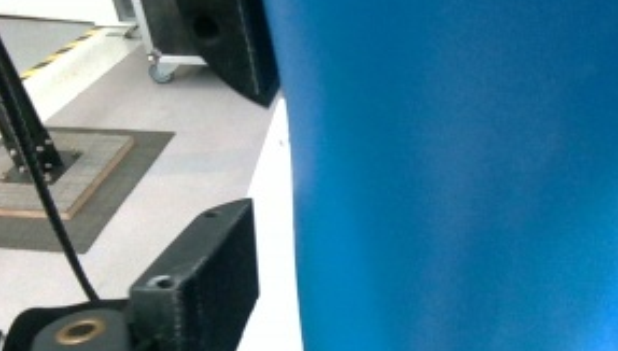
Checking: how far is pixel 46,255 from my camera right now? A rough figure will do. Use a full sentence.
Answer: Seen from the camera, pixel 46,255 lies at a depth of 1.3 m.
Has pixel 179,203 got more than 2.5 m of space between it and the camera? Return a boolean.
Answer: false
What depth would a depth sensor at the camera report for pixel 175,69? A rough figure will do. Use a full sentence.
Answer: The depth of pixel 175,69 is 2.3 m.
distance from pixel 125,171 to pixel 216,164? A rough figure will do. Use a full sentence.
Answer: The straight-line distance between pixel 125,171 and pixel 216,164 is 0.3 m.
